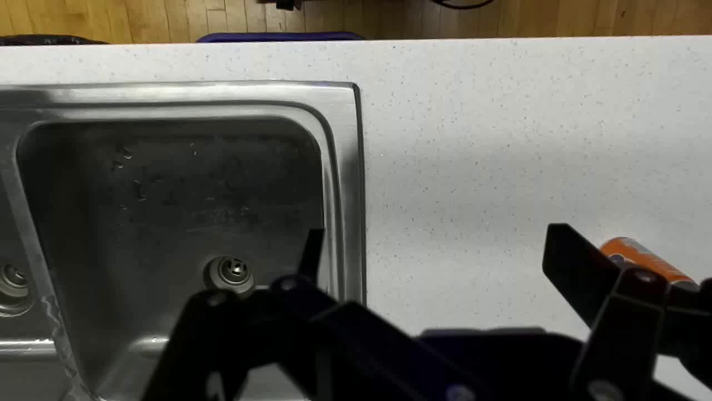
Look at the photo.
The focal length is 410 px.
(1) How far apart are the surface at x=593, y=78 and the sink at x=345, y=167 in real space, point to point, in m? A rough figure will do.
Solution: 0.29
